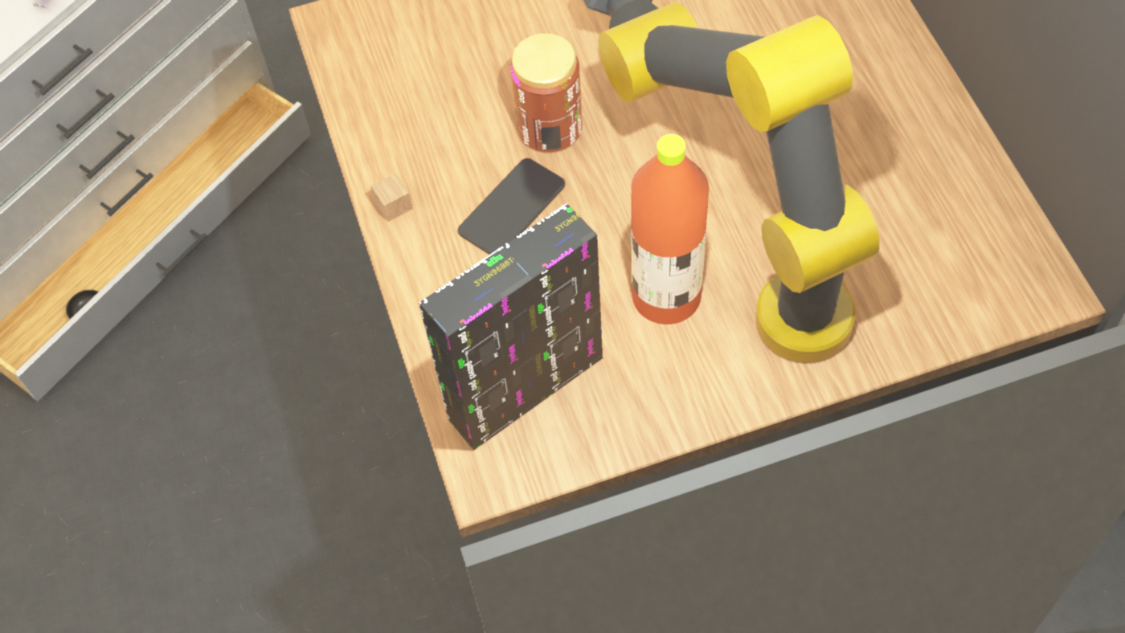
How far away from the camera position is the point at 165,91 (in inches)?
109.98

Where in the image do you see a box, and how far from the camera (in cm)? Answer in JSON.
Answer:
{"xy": [517, 325], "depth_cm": 158.7}

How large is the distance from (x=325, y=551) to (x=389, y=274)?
36.11 inches

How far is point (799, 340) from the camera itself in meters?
1.759

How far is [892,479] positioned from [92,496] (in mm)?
1695

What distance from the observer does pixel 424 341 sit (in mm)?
1823

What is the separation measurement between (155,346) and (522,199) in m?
1.228

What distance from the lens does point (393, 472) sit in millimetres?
2703

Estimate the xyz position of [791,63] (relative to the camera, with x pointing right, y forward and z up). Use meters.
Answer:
(0.235, 1.490, 0.260)

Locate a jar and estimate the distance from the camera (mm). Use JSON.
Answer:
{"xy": [546, 92], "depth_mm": 1850}

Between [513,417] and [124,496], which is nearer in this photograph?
[513,417]

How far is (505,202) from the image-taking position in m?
1.914

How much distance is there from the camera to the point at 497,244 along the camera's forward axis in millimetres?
1881

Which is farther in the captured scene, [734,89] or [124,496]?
[124,496]

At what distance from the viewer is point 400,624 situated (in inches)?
100.56

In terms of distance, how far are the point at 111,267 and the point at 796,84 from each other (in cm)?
185.7

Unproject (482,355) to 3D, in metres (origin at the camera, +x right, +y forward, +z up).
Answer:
(-0.087, 1.583, -0.042)

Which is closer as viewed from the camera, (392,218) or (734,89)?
(734,89)

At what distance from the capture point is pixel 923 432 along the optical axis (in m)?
1.463
